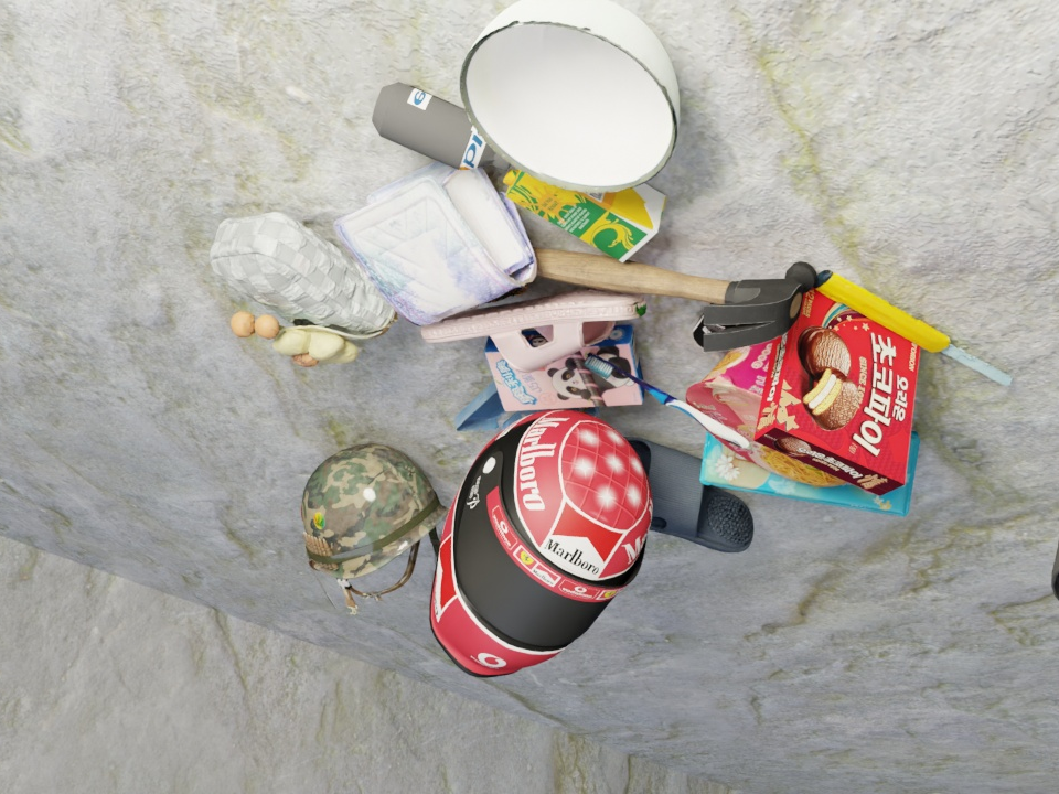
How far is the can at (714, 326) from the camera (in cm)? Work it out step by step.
Opposite edges: (711, 305), (711, 351)
True size ≈ 4.3 cm
Size in the image = 351 − 305 = 46 px
Focal length ≈ 1010 px
Depth = focal length × true size / size in the image = 1010 × 4.3 / 46 = 94.4 cm
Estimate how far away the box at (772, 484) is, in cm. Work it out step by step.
Opposite edges: (704, 446), (915, 476)
True size ≈ 23.9 cm
Size in the image = √((915 − 704)² + (476 − 446)²) = 213 px
Depth = focal length × true size / size in the image = 1010 × 23.9 / 213 = 113.3 cm
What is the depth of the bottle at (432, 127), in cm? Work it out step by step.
Opposite edges: (374, 108), (508, 167)
True size ≈ 11.6 cm
Size in the image = √((508 − 374)² + (167 − 108)²) = 146 px
Depth = focal length × true size / size in the image = 1010 × 11.6 / 146 = 80.2 cm
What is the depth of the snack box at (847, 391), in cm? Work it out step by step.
Opposite edges: (767, 354), (913, 416)
True size ≈ 14.1 cm
Size in the image = √((913 − 767)² + (416 − 354)²) = 159 px
Depth = focal length × true size / size in the image = 1010 × 14.1 / 159 = 89.6 cm
